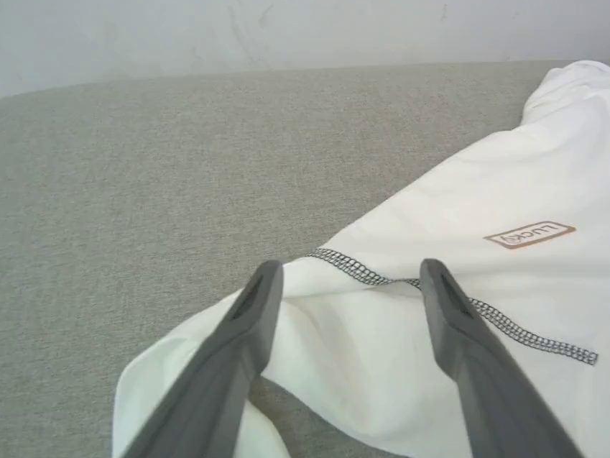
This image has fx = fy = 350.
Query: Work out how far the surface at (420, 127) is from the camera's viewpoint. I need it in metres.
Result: Close to 0.264 metres.
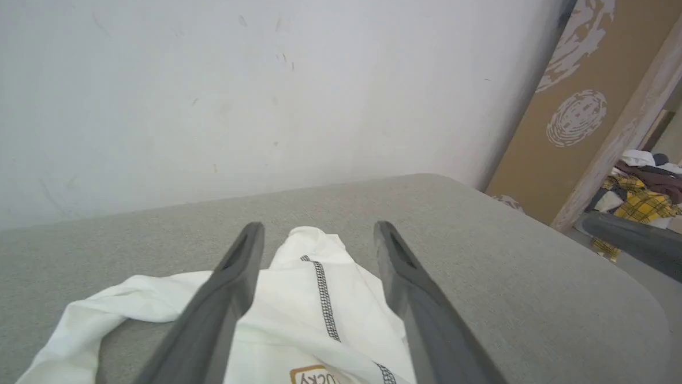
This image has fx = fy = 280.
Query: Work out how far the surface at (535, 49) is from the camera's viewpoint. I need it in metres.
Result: Close to 0.872 metres.
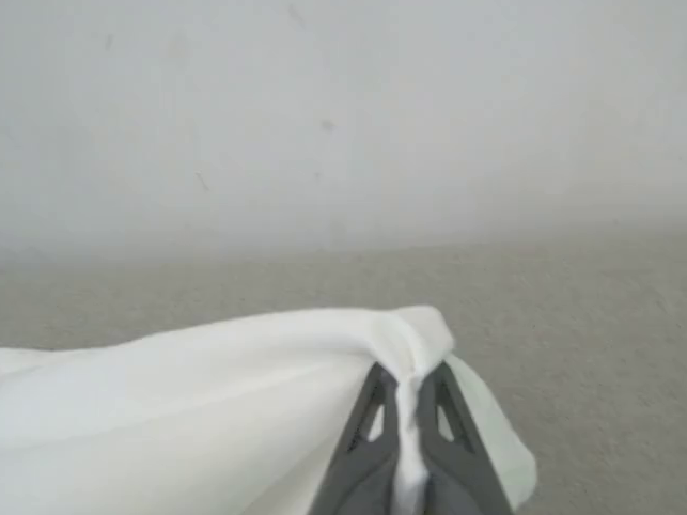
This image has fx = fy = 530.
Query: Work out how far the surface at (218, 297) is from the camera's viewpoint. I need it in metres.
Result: Close to 0.373 metres.
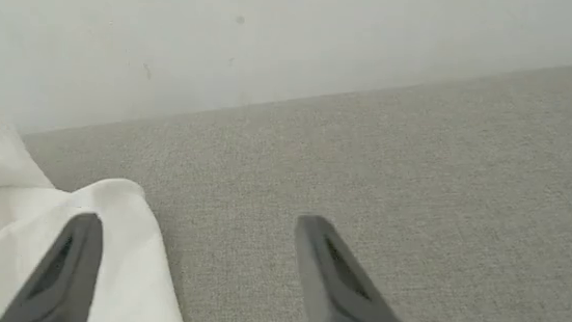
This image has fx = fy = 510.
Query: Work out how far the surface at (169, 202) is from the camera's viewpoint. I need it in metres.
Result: Close to 0.361 metres.
